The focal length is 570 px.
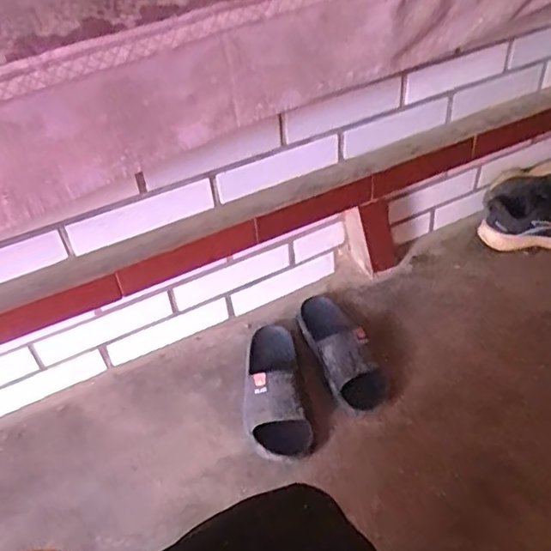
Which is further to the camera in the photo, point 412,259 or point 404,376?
point 412,259

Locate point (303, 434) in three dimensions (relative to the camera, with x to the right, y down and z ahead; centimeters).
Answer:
(4.4, 25.1, 89.7)

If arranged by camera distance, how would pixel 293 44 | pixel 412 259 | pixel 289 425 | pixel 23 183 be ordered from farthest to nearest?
pixel 412 259, pixel 289 425, pixel 293 44, pixel 23 183

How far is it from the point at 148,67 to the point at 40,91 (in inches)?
5.10

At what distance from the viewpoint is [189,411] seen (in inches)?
39.03

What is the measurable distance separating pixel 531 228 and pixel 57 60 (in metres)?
0.954

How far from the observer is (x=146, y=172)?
807 millimetres

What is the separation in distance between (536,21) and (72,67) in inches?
33.95

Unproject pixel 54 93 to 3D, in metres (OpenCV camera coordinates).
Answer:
(-0.264, -0.217, 0.679)

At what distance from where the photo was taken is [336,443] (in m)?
0.897

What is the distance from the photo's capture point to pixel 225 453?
3.061ft

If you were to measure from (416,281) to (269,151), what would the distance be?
16.52 inches

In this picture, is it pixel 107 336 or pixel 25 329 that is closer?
pixel 25 329

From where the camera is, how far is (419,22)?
838 millimetres

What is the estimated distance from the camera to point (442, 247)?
122.2 centimetres

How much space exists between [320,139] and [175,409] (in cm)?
53.2

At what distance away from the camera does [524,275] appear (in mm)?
1130

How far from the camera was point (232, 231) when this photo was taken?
92.3 cm

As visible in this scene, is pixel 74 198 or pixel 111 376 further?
pixel 111 376

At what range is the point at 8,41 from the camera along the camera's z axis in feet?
2.190

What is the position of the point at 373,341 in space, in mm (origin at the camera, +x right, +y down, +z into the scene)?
(171, 114, 988)

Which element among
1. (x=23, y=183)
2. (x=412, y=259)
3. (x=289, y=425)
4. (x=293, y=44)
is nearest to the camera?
(x=23, y=183)

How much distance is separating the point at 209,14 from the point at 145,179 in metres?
0.247
